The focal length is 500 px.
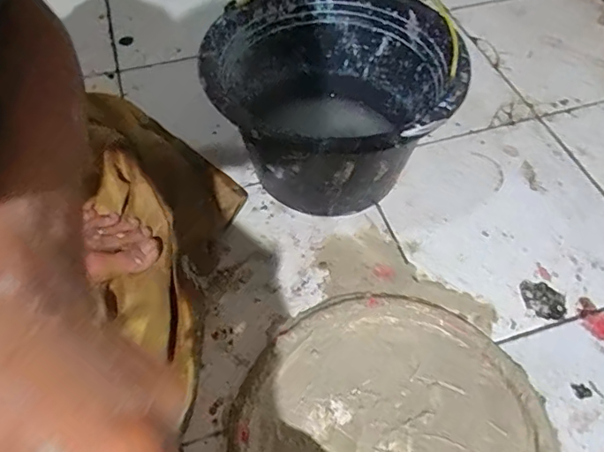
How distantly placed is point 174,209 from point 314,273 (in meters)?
0.19

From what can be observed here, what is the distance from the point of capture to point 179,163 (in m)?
0.69

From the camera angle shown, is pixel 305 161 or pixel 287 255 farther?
pixel 287 255

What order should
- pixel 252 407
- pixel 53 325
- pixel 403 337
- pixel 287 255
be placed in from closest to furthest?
pixel 53 325, pixel 252 407, pixel 403 337, pixel 287 255

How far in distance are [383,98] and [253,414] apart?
46.7 centimetres

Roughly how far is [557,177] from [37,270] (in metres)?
0.68

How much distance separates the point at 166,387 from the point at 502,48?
90.6cm

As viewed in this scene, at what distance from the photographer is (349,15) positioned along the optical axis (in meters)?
0.69

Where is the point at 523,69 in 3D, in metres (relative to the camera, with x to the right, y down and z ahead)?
(0.376, -0.266, 0.851)

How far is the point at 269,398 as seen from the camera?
517 mm

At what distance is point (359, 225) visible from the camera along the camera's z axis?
2.159 feet

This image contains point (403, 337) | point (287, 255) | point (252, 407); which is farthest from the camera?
point (287, 255)

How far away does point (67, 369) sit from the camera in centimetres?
20.2

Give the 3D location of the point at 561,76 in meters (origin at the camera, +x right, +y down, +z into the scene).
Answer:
(0.436, -0.252, 0.843)

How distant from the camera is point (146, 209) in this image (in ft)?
2.12

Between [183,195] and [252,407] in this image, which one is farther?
[183,195]

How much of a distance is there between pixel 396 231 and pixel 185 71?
480 mm

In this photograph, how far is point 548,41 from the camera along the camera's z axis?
0.89 metres

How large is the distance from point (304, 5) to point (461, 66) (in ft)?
0.79

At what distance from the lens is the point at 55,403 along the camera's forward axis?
0.630 feet

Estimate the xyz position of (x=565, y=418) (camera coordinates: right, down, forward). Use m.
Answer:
(0.269, 0.196, 0.522)

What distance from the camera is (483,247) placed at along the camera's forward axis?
0.64 m

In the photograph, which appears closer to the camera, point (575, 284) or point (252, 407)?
point (252, 407)
